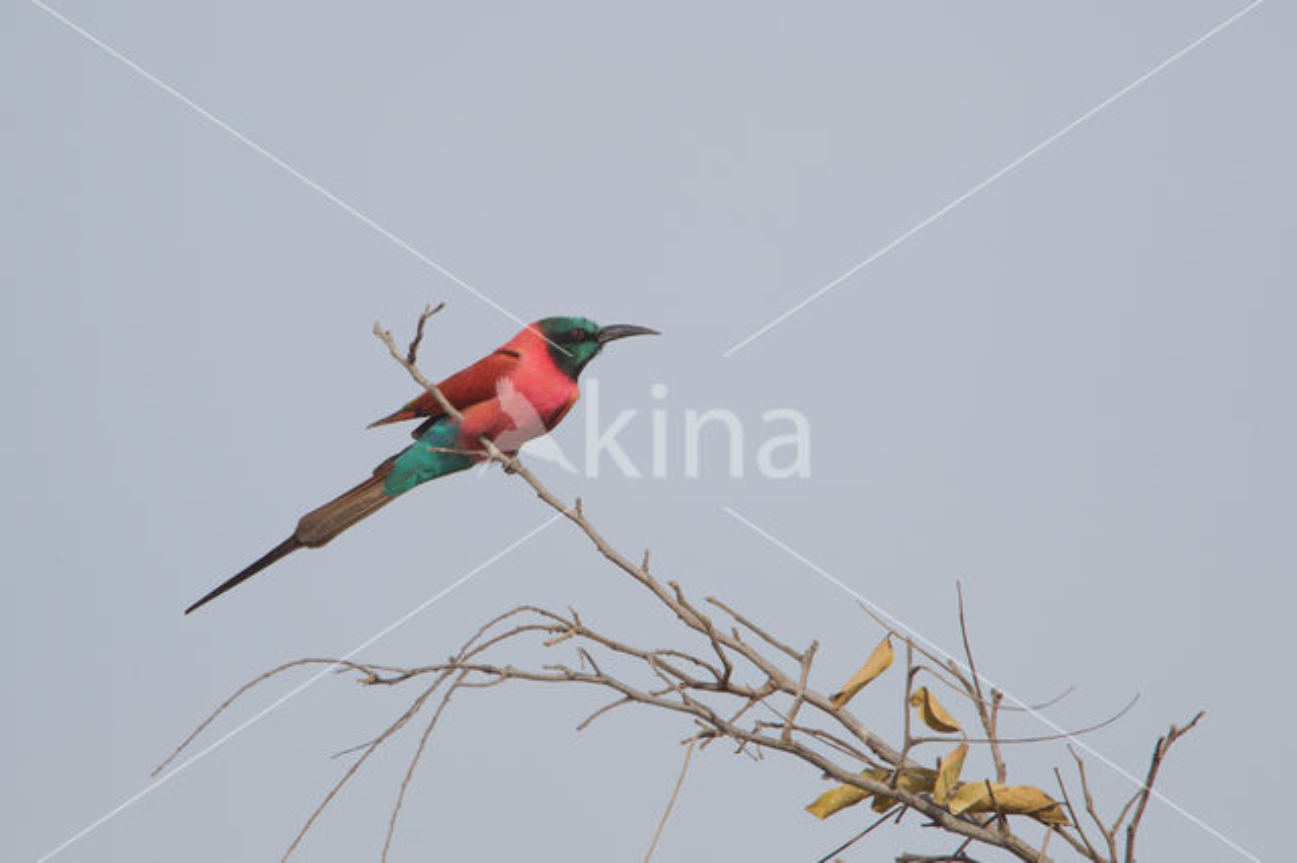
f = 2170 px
**Question:** What's the depth to the bird near x=452, y=442 in feet?
**Answer:** 4.8

**Question:** In this picture, how far from the camera is point x=438, y=460 in feet?
**Answer:** 4.8

**Question:** how far away is point x=562, y=331 from the camera in this shot
In feet, please.
**Answer:** 4.9

**Question:** dist point x=548, y=398 to point x=438, y=460 in feet?
**Answer:** 0.3

**Question:** What depth would a depth sensor at the camera report for point x=548, y=398 in feet?
**Answer:** 4.8

